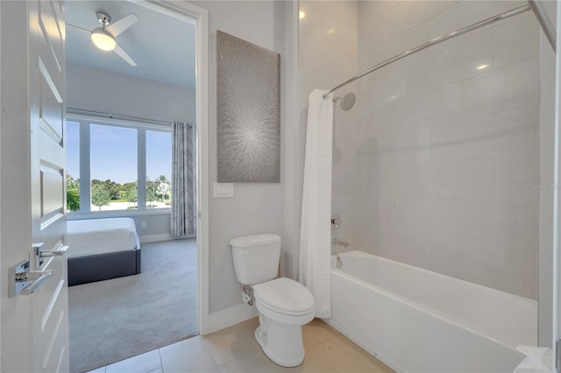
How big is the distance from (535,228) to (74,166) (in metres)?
5.56

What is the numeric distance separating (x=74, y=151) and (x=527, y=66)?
5477 mm

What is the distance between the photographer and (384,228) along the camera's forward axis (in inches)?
83.3

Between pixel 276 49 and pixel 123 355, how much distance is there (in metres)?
2.61

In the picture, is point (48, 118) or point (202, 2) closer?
point (48, 118)

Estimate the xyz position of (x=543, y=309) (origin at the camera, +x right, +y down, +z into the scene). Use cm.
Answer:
(91, 43, 78)

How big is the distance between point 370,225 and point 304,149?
102cm

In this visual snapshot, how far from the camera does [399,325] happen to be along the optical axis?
1.34 meters

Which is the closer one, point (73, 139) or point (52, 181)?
point (52, 181)

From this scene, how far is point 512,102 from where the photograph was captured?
1422 millimetres

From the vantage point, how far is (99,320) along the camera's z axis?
1.83 metres

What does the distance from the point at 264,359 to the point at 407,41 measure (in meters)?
2.72

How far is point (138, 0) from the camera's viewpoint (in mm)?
1464

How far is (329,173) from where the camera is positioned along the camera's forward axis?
1.84m

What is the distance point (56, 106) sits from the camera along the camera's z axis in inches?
34.9

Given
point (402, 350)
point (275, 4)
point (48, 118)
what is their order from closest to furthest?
1. point (48, 118)
2. point (402, 350)
3. point (275, 4)

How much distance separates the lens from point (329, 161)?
6.04 feet

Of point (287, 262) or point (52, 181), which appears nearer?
point (52, 181)

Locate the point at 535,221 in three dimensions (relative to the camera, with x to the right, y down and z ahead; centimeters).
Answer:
(152, 21, 134)

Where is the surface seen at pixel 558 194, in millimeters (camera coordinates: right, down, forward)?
(425, 13, 342)

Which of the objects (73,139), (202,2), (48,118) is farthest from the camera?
(73,139)

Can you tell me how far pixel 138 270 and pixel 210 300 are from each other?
5.30ft

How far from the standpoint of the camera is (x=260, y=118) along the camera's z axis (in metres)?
1.92
